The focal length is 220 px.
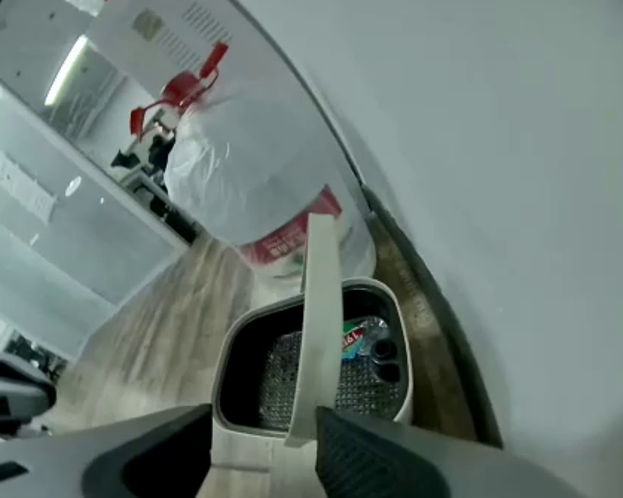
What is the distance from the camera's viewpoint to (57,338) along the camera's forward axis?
1355 mm

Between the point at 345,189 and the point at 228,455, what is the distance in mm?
594

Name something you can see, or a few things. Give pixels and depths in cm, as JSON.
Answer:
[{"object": "container", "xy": [220, 394], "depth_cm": 24.1}]

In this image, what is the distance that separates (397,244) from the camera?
51.6 cm

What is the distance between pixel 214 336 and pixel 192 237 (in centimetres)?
122.9

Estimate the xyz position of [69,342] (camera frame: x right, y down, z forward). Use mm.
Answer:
(-2712, 927, 1476)

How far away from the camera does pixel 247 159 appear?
29.1cm

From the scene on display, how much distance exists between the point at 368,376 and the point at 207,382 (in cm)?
50.8

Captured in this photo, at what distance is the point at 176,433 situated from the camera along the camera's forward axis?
4.5cm

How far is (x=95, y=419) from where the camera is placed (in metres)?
0.611

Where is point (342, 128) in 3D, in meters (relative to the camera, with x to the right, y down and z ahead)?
(0.067, -0.240, 0.446)

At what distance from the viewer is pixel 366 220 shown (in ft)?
2.192

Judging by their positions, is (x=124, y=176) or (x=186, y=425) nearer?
(x=186, y=425)

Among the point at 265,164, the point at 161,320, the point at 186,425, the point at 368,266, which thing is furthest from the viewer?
the point at 161,320

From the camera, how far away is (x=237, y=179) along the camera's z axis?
0.973ft

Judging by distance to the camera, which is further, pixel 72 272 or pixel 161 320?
pixel 72 272

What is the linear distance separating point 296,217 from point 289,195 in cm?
3.6

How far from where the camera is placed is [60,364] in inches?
54.98
